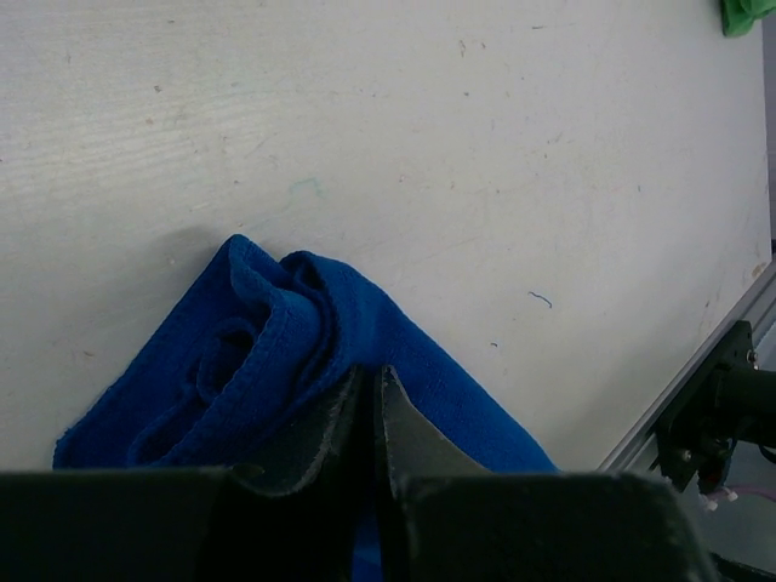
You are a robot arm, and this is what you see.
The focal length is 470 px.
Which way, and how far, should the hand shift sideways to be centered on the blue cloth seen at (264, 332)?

1.0 in left

